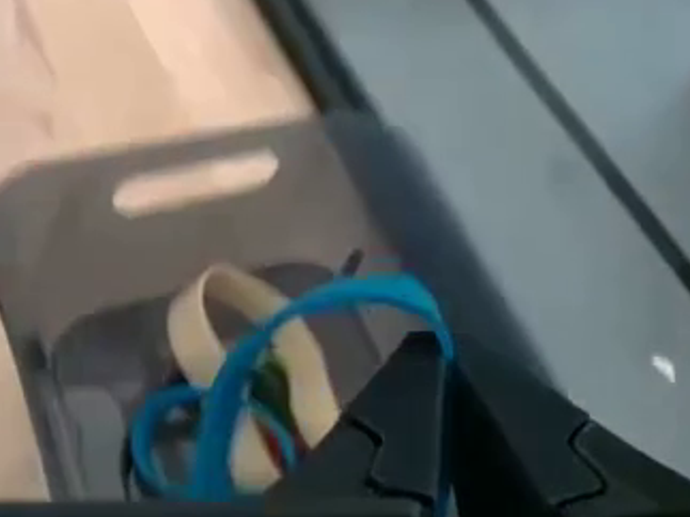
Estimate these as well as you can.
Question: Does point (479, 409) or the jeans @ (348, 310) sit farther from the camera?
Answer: Not in view

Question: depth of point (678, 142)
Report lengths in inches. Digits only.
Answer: 70.0

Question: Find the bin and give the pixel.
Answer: (114, 225)

